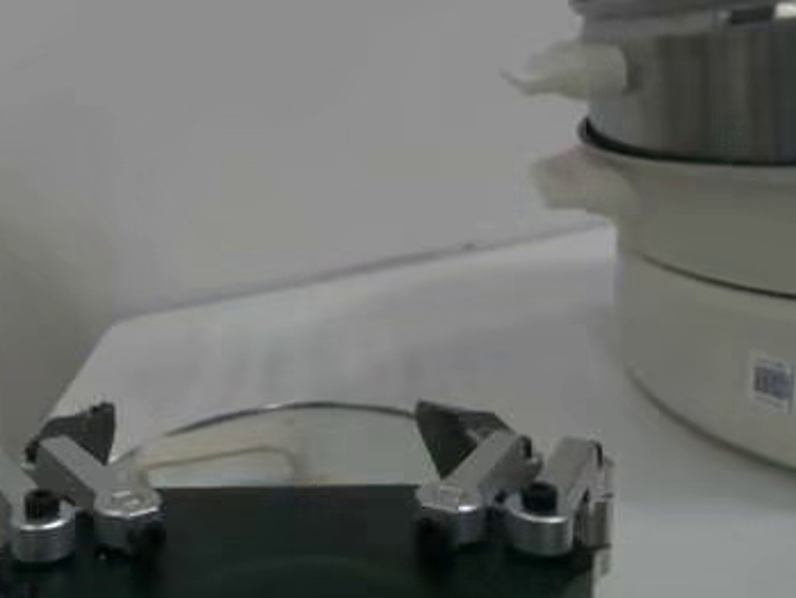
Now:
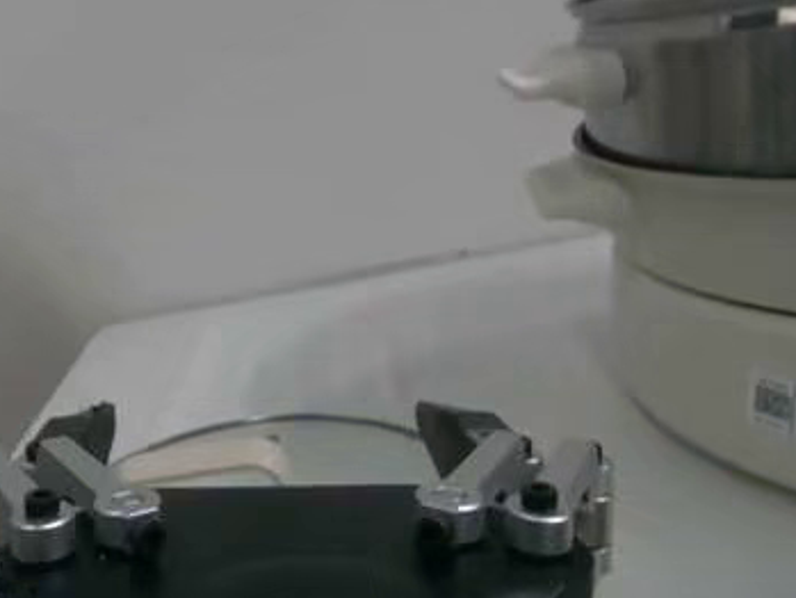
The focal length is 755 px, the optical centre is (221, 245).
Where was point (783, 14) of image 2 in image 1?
[779, 9]
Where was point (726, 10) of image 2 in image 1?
[724, 5]
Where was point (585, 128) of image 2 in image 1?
[589, 121]
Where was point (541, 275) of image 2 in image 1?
[547, 266]
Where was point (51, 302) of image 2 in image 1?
[64, 297]
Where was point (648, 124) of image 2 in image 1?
[650, 116]
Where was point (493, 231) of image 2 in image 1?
[500, 224]
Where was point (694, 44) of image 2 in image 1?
[694, 38]
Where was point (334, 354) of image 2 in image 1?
[344, 345]
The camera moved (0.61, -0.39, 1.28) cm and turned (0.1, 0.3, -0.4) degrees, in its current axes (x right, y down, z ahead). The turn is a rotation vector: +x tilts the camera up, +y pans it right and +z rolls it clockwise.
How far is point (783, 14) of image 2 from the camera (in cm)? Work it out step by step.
In image 1: (779, 9)
Lens distortion: small
Corrected for the turn = (779, 9) rotated by (-0.1, -0.3, 0.4) degrees = (774, 15)
Parallax in x = 774 − 783 = -9 px, too small to triangulate
Estimated depth ≈ 25.9 cm
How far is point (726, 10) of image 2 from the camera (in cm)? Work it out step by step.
In image 1: (724, 5)
Lens distortion: small
Corrected for the turn = (724, 5) rotated by (-0.1, -0.3, 0.4) degrees = (720, 11)
Parallax in x = 720 − 726 = -6 px, too small to triangulate
Estimated depth ≈ 27.5 cm
